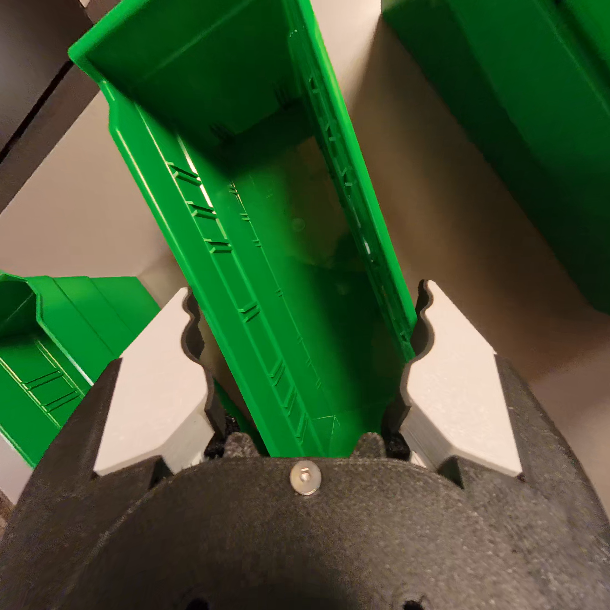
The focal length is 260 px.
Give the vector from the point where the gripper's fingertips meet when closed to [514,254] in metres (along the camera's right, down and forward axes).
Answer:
(0.158, -0.022, 0.041)

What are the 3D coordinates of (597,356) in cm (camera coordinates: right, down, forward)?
(22.7, 4.0, 19.9)

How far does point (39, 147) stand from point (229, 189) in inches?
7.88

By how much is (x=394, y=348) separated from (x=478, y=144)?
0.523ft

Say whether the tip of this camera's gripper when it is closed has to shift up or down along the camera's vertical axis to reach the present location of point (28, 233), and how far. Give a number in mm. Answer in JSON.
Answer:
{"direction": "up", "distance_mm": 58}

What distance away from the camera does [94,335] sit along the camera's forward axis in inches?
7.08

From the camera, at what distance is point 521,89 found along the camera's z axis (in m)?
0.117

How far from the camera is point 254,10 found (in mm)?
125

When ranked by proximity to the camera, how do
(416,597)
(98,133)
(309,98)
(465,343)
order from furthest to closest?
(98,133), (309,98), (465,343), (416,597)

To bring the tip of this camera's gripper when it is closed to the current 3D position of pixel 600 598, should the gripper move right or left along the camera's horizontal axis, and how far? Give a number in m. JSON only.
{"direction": "right", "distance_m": 0.046}

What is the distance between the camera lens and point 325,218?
0.209 metres

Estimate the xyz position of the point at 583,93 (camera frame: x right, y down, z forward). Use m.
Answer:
(0.104, -0.079, 0.096)

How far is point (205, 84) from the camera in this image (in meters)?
0.154

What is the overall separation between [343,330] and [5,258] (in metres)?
0.369

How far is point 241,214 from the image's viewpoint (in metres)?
0.210

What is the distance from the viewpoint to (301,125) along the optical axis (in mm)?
197

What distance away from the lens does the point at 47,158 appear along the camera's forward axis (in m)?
0.241

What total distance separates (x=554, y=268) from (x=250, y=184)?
0.244 meters

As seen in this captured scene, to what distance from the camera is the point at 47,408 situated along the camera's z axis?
0.210 m

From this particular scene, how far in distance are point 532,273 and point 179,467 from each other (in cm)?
25.0

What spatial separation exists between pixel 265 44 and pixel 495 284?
22.2 centimetres

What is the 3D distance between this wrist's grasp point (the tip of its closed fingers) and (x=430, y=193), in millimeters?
124

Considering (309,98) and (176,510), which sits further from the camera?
(309,98)

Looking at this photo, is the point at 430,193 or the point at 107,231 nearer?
the point at 430,193

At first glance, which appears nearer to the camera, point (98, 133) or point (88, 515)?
point (88, 515)

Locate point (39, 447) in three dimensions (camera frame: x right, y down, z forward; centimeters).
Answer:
(-20.2, 10.9, 19.5)

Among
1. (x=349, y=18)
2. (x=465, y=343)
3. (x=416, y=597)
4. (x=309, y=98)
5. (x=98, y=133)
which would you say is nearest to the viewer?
(x=416, y=597)
